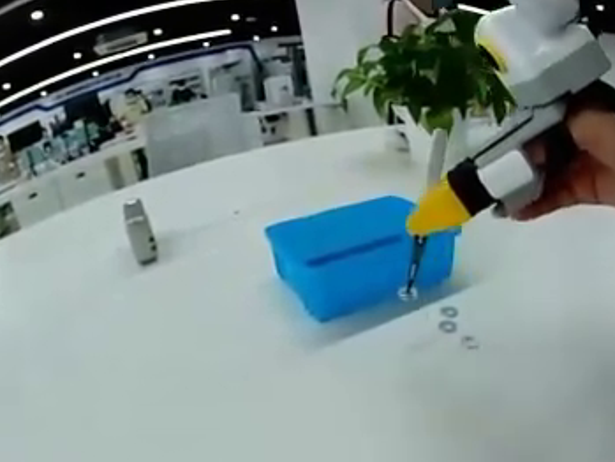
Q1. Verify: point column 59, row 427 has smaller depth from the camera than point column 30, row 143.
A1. Yes

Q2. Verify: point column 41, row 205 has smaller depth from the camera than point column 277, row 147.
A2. No

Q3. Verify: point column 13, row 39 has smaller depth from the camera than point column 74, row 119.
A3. Yes

